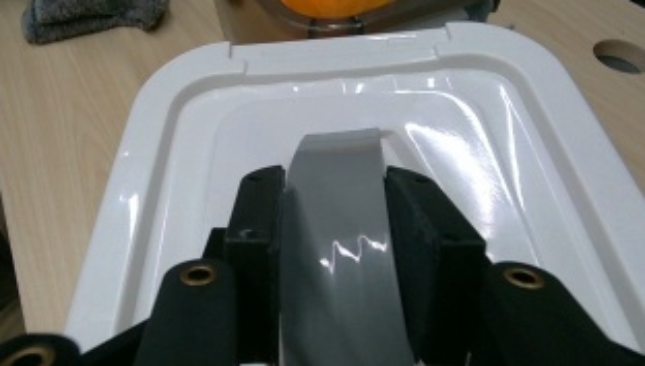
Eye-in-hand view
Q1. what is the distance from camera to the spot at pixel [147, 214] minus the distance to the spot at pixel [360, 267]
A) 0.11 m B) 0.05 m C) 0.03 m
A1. B)

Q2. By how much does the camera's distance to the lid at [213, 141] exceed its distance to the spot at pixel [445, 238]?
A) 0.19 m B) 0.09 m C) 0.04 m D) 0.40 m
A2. B)

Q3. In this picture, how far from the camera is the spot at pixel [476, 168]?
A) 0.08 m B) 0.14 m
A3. B)

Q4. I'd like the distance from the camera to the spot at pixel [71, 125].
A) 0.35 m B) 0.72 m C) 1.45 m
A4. A)

